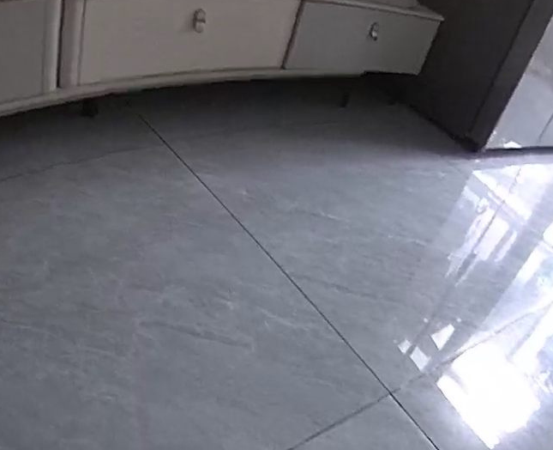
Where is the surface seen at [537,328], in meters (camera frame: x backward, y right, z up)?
(-1.051, 0.577, -0.203)

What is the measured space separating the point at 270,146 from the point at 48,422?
2.930ft

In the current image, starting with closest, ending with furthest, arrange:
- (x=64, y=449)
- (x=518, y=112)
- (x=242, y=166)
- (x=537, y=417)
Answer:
1. (x=64, y=449)
2. (x=537, y=417)
3. (x=242, y=166)
4. (x=518, y=112)

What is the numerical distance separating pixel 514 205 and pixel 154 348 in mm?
1182

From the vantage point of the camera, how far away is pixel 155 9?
3.596 ft

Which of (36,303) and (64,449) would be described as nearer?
(64,449)

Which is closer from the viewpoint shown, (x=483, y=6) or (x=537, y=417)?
(x=537, y=417)

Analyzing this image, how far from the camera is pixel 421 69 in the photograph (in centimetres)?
175.6

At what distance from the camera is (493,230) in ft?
4.34

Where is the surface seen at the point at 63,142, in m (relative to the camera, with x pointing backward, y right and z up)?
(-1.159, -0.488, 0.216)

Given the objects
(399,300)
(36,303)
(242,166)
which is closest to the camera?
(36,303)

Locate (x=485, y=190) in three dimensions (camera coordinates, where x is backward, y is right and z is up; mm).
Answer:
(-1500, 617, 129)

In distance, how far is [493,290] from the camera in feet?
3.65

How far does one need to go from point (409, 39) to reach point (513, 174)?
569 mm

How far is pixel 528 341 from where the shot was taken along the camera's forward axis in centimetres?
100.7

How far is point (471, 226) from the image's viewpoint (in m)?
1.30

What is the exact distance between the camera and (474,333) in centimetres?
97.6

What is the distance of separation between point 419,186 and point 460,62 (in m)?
0.56

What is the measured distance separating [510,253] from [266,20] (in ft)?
2.80

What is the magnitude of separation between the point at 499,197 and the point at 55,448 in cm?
136.8

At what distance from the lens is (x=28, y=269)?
0.83 m

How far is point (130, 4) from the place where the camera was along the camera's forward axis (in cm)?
105.0

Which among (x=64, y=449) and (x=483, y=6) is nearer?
(x=64, y=449)
